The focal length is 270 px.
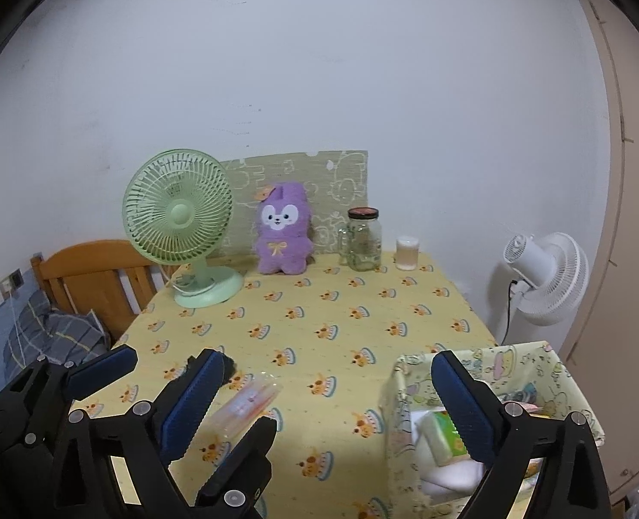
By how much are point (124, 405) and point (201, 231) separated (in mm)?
323

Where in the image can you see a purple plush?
(282, 229)

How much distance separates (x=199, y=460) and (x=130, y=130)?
2.699 feet

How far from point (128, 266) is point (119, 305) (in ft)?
0.637

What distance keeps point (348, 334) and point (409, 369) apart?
19.2cm

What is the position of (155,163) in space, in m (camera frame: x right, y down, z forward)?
(-0.275, -0.165, 0.362)

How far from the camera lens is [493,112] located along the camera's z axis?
21.63 inches

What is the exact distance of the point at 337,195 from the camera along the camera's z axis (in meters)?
0.669

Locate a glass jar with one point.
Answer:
[363, 238]

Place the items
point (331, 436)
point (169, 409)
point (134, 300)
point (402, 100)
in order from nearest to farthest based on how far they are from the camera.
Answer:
1. point (169, 409)
2. point (331, 436)
3. point (402, 100)
4. point (134, 300)

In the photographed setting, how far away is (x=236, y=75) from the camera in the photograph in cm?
53.4

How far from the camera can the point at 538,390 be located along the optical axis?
0.195 metres

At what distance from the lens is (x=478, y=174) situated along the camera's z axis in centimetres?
62.8

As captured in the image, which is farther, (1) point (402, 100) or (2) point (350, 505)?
(1) point (402, 100)

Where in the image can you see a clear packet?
(249, 406)

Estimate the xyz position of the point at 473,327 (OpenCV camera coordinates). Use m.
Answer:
(0.266, 0.114, 0.392)

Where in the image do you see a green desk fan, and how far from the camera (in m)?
(180, 219), 0.400 m

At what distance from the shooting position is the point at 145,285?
2.429ft

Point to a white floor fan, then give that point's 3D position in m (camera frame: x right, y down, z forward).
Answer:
[544, 277], at (0.612, 0.034, 0.530)

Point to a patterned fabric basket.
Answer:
(561, 371)

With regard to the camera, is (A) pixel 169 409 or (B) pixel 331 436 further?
(B) pixel 331 436

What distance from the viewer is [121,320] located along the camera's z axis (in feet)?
2.606

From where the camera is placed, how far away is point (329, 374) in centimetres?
33.8
